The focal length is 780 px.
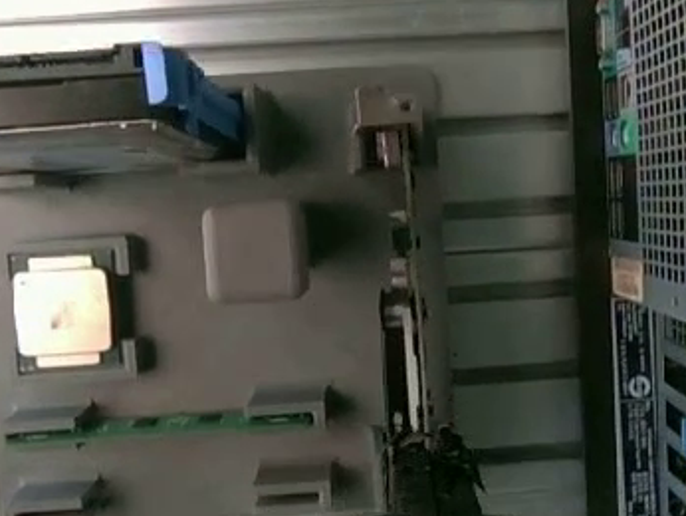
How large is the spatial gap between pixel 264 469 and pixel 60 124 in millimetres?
208

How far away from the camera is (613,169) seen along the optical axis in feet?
1.11

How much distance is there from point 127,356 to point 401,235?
0.476 ft

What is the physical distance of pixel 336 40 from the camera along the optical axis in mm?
366

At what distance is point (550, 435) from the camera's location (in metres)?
0.37

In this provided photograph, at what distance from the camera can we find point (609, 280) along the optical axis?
13.86 inches

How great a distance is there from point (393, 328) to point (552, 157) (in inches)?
5.12

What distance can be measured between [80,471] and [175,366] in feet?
0.22

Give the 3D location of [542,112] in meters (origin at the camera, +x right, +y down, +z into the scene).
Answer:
(0.095, -0.069, 0.364)

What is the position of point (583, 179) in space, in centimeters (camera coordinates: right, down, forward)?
(11.1, -3.6, 35.2)

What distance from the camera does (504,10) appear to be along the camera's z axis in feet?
1.19

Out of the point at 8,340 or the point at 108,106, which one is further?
the point at 8,340

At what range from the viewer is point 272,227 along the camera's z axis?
227 mm

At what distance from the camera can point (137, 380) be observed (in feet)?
1.22

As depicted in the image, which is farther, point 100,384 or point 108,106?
point 100,384

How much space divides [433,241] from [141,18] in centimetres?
17.2

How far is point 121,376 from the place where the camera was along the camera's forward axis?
35.9 cm

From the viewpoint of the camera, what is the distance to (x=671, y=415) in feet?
1.12

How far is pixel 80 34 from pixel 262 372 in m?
0.18

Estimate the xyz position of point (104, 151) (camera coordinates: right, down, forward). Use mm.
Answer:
(-82, -37, 272)
